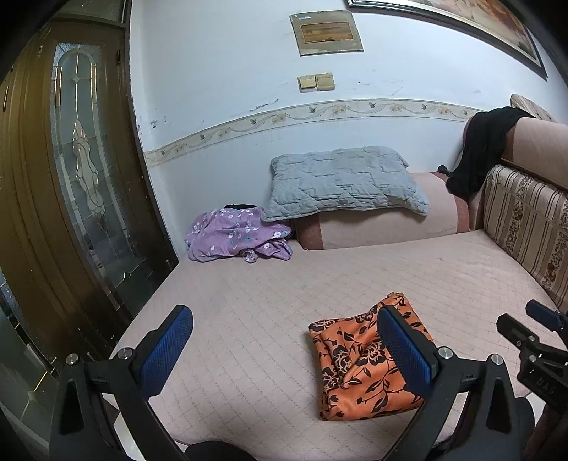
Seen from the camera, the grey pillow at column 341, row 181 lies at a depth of 74 centimetres.
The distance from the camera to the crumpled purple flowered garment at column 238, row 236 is 83 centimetres.
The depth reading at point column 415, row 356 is 7 centimetres.
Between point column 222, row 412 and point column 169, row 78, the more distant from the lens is point column 169, row 78.
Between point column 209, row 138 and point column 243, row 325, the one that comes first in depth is point column 243, row 325.
